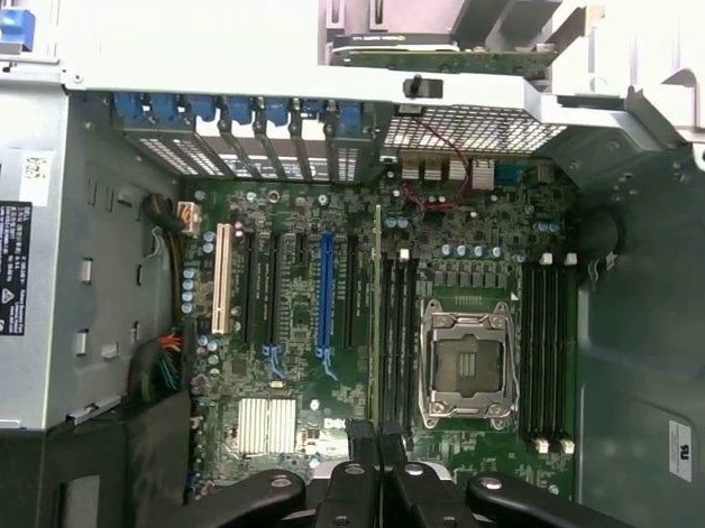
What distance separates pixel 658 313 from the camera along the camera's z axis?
271mm

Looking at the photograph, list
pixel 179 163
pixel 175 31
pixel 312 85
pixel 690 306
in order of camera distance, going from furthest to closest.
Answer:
pixel 175 31
pixel 179 163
pixel 690 306
pixel 312 85

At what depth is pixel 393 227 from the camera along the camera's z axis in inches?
14.20

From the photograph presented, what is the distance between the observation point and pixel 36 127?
8.39 inches

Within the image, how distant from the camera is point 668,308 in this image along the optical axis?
261mm

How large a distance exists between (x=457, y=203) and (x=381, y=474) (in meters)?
0.29

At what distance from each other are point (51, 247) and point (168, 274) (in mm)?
136

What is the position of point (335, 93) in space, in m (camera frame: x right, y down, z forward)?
(-0.008, -0.083, 0.214)

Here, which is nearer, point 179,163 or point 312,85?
point 312,85

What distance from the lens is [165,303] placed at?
1.113 ft

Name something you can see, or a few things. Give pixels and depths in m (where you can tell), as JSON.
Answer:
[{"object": "CPU socket", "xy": [466, 366], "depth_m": 0.353}, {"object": "ram", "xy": [377, 309]}]

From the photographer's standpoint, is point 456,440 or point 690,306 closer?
point 690,306

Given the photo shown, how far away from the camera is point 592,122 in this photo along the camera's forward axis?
233mm

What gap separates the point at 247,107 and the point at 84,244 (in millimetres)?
114

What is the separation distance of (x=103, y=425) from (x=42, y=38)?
0.35 metres

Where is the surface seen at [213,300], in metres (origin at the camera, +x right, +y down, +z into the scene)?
(-0.107, 0.029, 0.340)

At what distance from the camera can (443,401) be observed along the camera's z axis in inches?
13.75

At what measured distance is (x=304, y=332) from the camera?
13.92 inches
